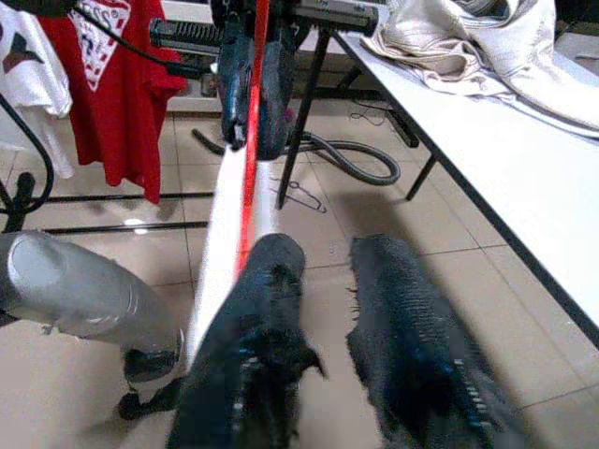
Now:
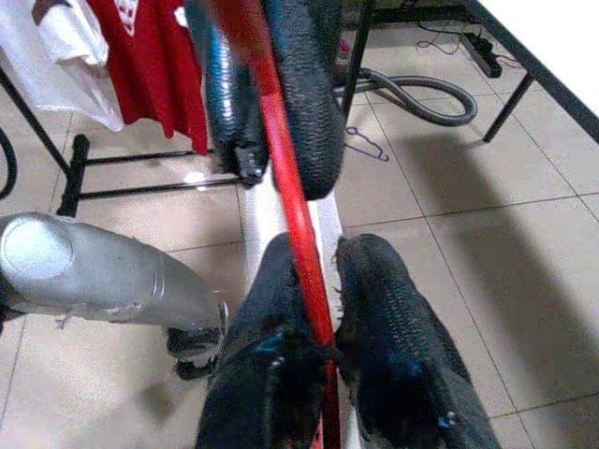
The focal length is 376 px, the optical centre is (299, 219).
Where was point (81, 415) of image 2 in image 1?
out of view
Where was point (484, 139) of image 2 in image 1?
[406, 198]
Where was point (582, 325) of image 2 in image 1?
[488, 356]
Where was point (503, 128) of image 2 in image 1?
[421, 189]
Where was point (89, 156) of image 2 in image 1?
[34, 194]
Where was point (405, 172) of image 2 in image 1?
[341, 223]
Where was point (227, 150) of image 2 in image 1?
moved
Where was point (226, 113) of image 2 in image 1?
moved
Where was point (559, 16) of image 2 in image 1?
[448, 108]
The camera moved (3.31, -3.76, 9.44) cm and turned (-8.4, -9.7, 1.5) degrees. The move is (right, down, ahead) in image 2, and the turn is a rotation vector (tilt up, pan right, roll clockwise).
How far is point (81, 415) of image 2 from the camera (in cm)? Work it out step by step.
Same point in image 1: out of view, so can't triangulate
Depth ≈ 78.9 cm
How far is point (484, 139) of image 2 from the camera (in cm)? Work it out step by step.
Same point in image 1: (406, 198)
Lens distortion: small
Without the rotation = (406, 198) rotated by (8.4, 9.7, -1.5) degrees = (481, 134)
Parallax in y = 134 - 139 = -5 px, too small to triangulate
Depth ≈ 134.5 cm
